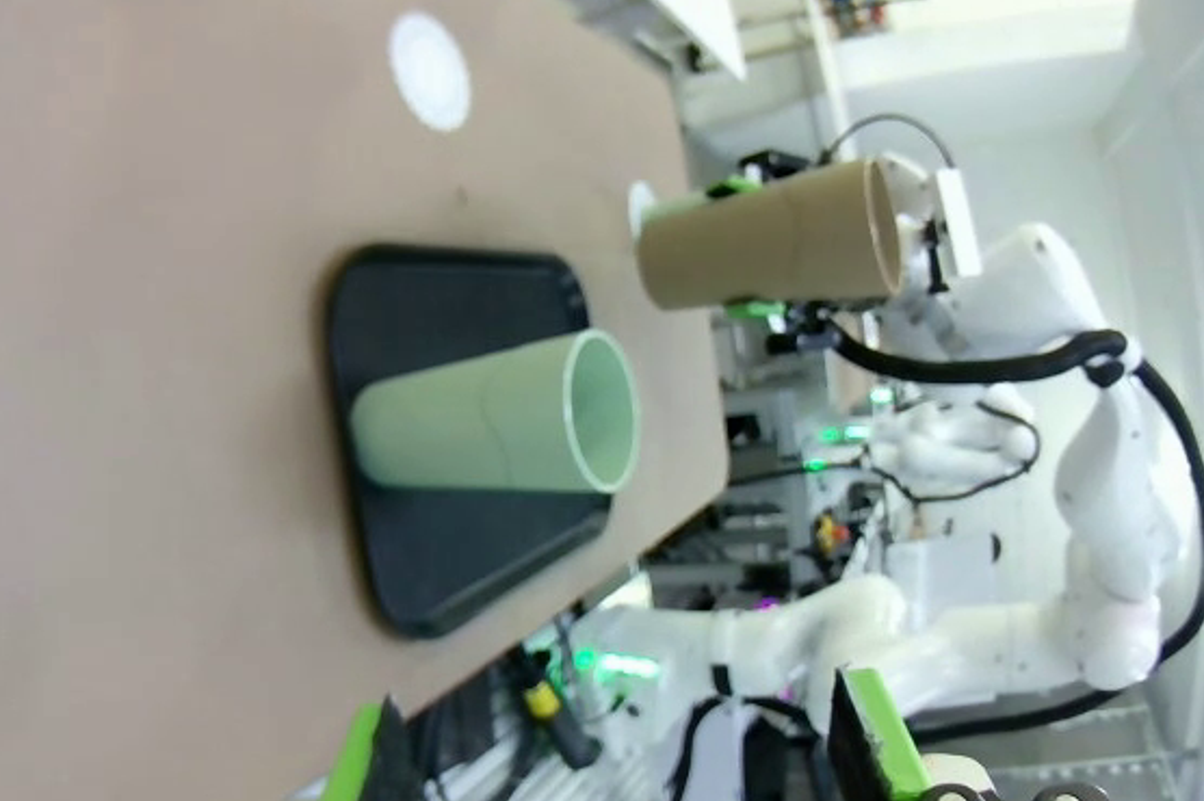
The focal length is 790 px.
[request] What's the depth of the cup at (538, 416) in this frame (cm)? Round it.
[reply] 39 cm
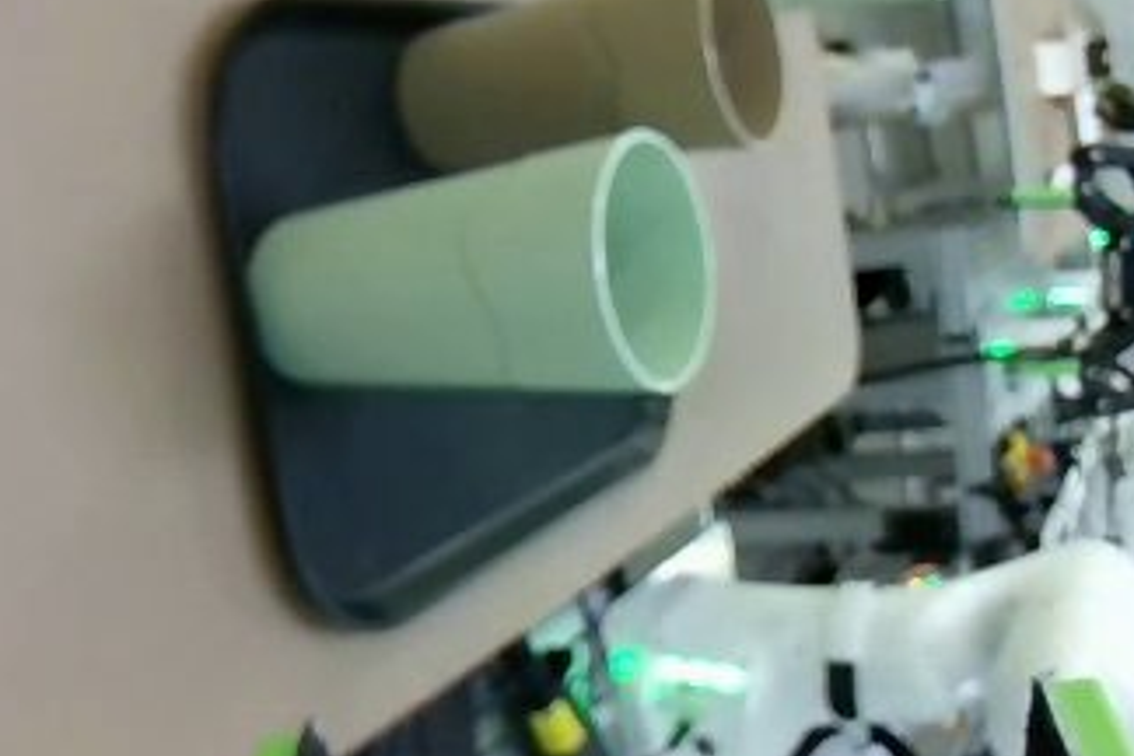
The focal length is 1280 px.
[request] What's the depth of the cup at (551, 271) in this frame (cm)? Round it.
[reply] 39 cm
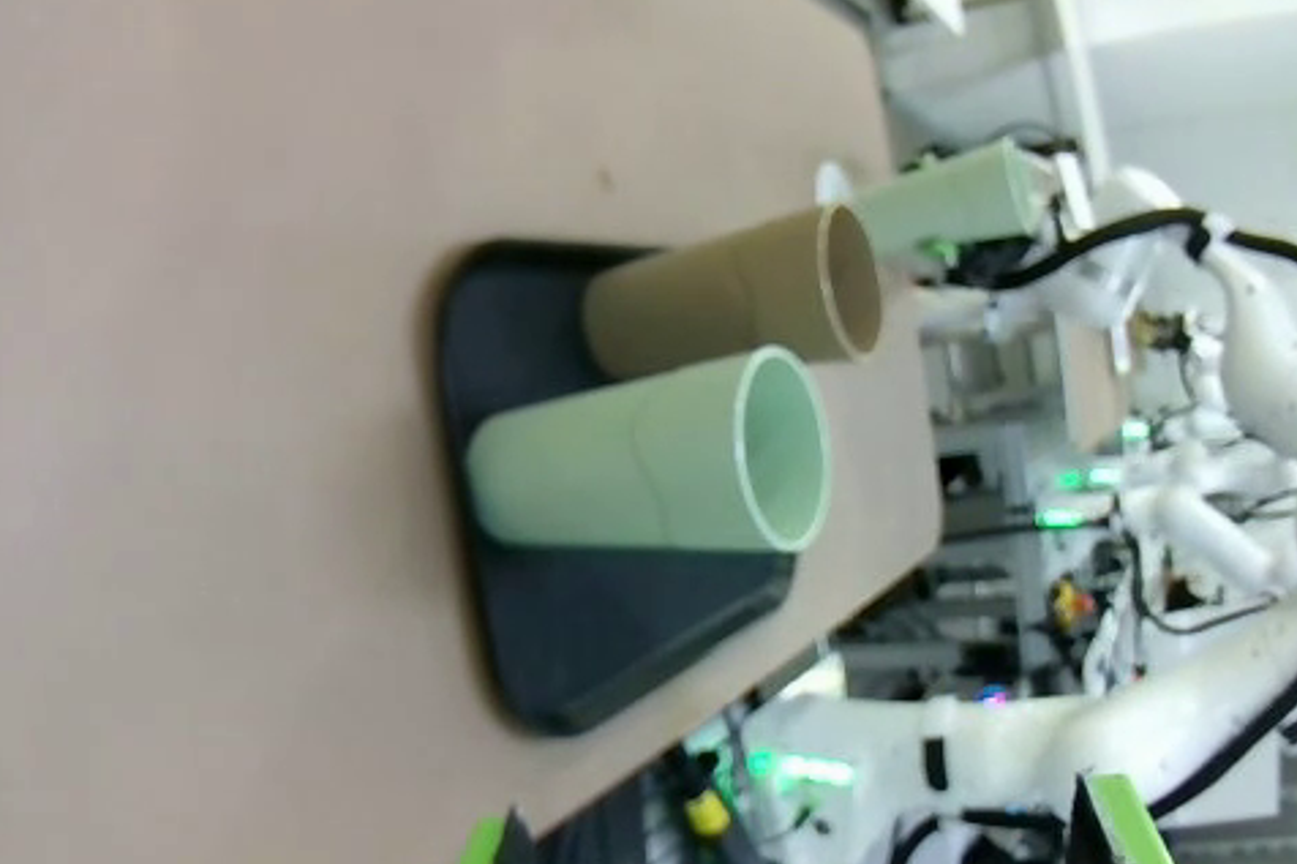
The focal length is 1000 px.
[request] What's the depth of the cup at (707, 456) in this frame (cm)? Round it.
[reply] 39 cm
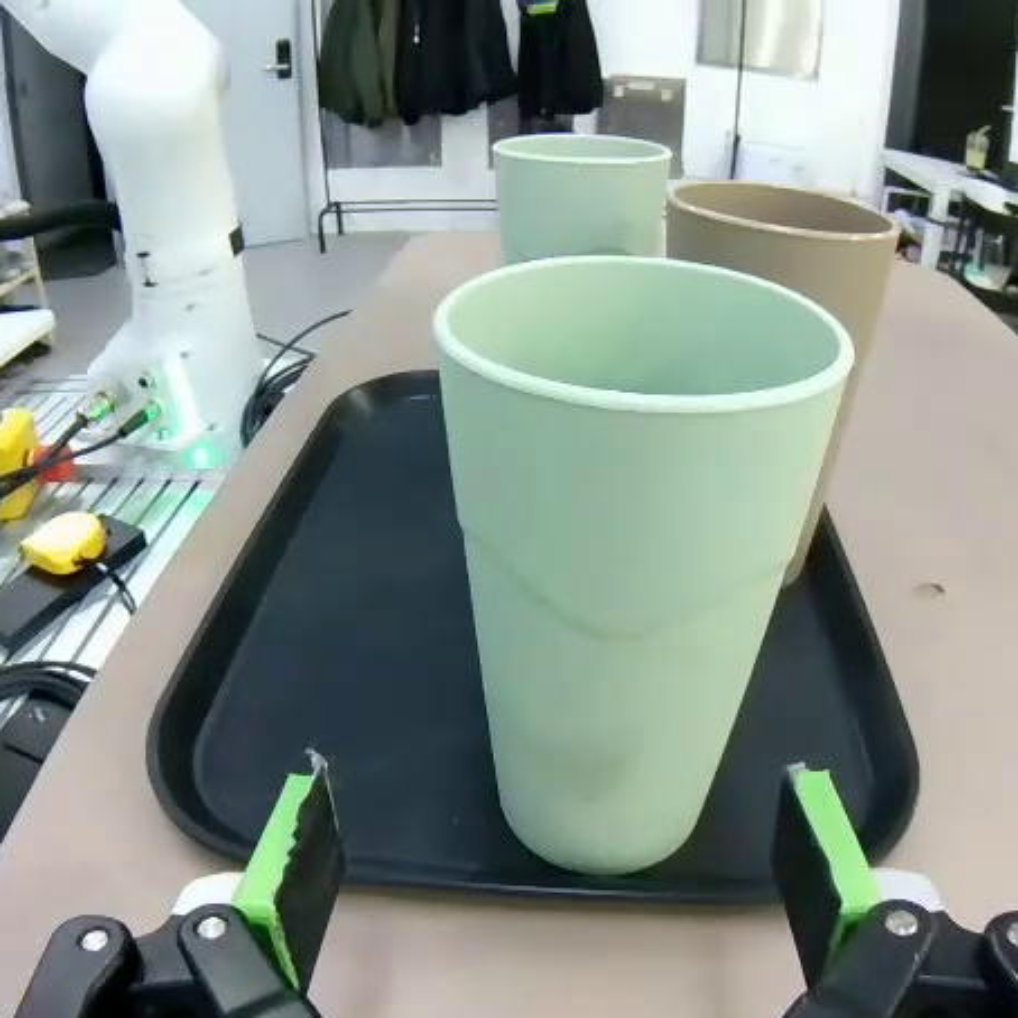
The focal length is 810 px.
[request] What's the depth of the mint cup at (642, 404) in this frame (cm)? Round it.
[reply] 13 cm
